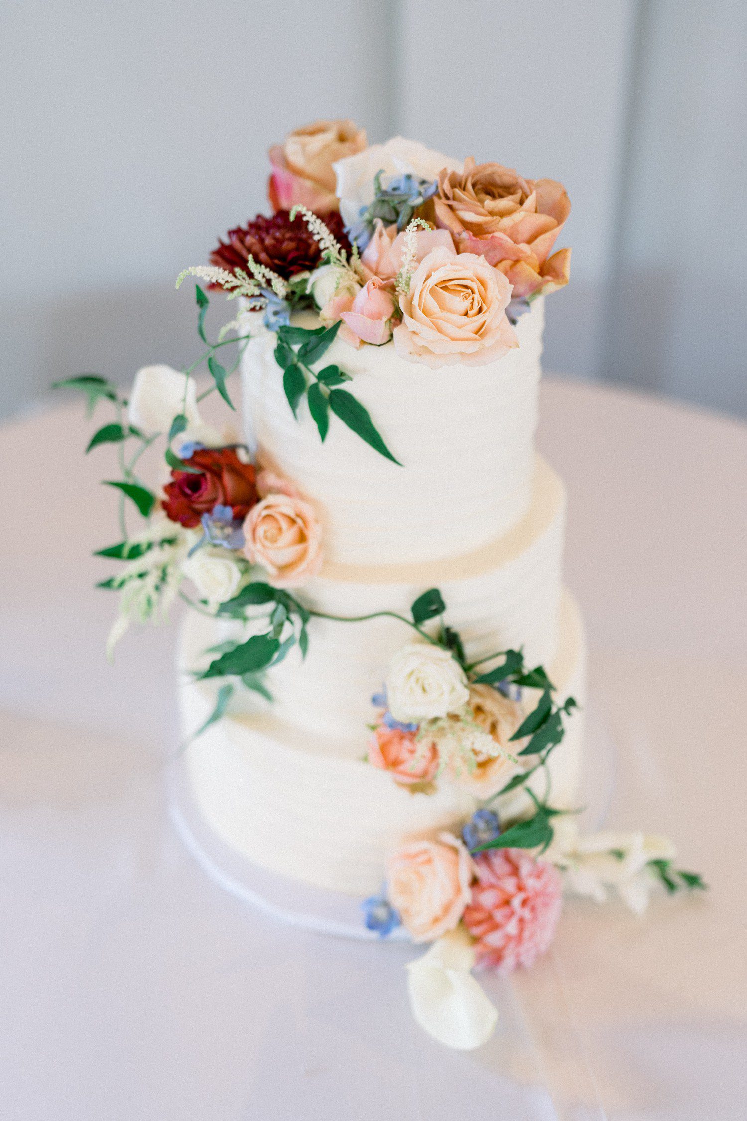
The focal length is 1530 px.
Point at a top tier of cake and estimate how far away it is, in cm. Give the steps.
Position in the image: (421, 433)
Edge pixels: (253, 451), (533, 446)
Size in pixels = sqrt((533 - 253)^2 + (451 - 446)^2) = 280 px
True size ≈ 14.3 cm
Depth = focal length * true size / size in pixels = 1530 * 14.3 / 280 = 78.1 cm
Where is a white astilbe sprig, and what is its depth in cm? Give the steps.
Position in the image: (149, 579)
Edge pixels: (110, 660), (174, 523)
Size in pixels = sqrt((174 - 110)^2 + (660 - 523)^2) = 151 px
True size ≈ 8.2 cm
Depth = focal length * true size / size in pixels = 1530 * 8.2 / 151 = 83.1 cm
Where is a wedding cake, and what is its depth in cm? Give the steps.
Position in the image: (380, 564)
Edge pixels: (326, 127), (447, 1042)
Size in pixels = sqrt((447 - 326)^2 + (1042 - 127)^2) = 923 px
True size ≈ 48.3 cm
Depth = focal length * true size / size in pixels = 1530 * 48.3 / 923 = 80.1 cm
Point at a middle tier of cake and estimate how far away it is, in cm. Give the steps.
Position in the image: (474, 609)
Edge pixels: (252, 703), (561, 545)
Size in pixels = sqrt((561 - 252)^2 + (703 - 545)^2) = 347 px
True size ≈ 18.6 cm
Depth = focal length * true size / size in pixels = 1530 * 18.6 / 347 = 82.0 cm
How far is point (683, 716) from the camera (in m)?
1.013
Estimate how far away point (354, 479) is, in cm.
77.9
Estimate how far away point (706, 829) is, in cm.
92.6
